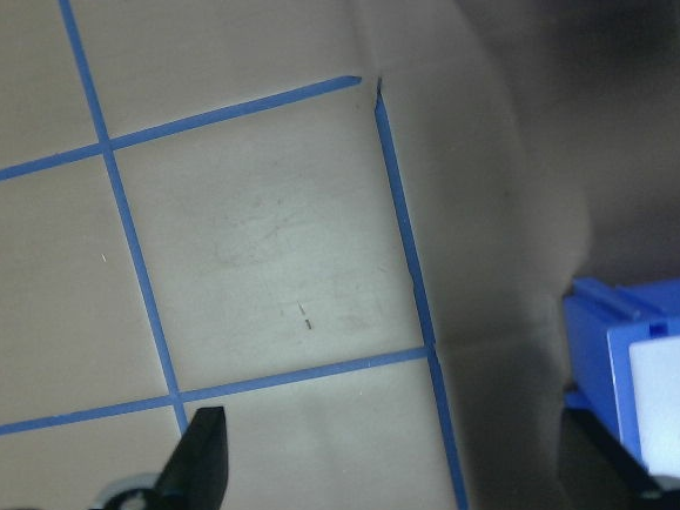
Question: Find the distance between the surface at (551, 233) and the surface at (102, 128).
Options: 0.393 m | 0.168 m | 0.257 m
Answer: 0.393 m

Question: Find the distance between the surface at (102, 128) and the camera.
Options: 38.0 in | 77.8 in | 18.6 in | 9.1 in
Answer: 18.6 in

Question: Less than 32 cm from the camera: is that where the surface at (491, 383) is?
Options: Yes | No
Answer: No

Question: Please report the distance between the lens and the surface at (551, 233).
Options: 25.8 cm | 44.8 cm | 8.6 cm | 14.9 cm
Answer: 44.8 cm

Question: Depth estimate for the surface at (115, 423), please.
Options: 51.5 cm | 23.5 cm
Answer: 51.5 cm

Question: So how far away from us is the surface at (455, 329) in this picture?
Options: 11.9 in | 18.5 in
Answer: 18.5 in

